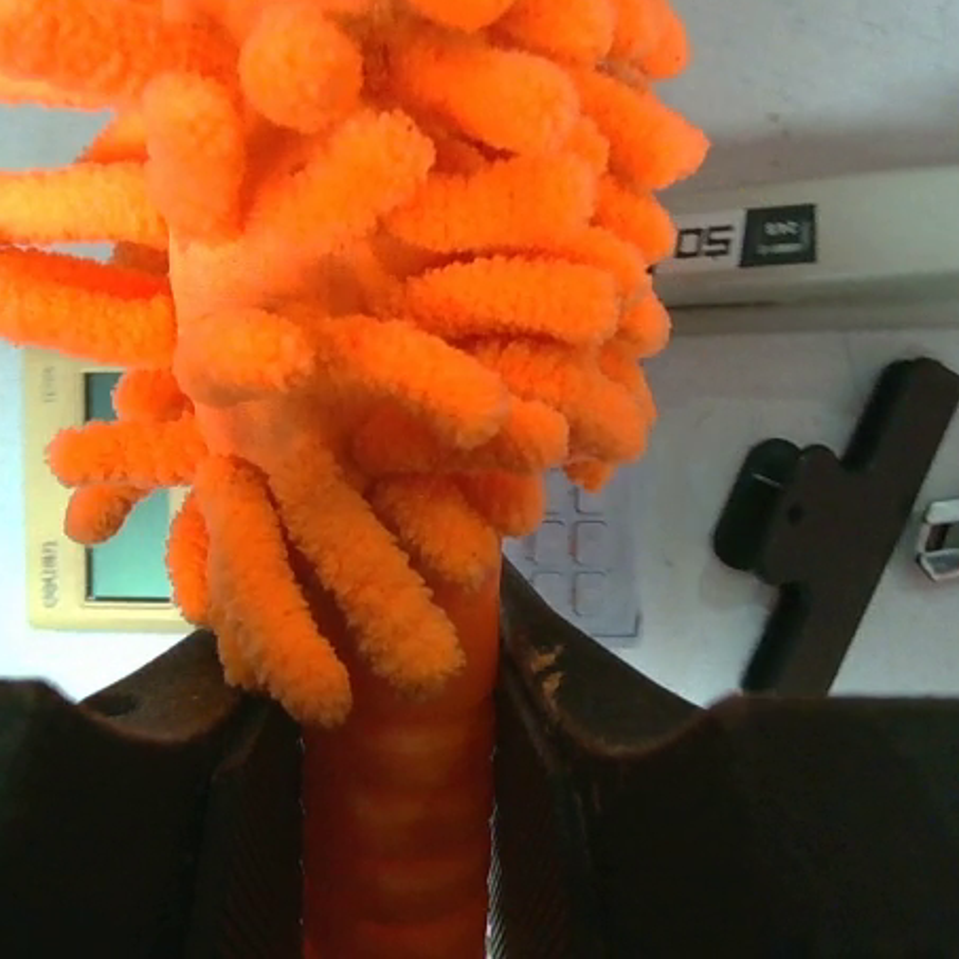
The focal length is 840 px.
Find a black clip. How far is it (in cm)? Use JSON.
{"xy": [811, 523], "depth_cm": 20.7}
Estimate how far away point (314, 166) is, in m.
0.073
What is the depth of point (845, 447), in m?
0.222
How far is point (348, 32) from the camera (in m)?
0.072
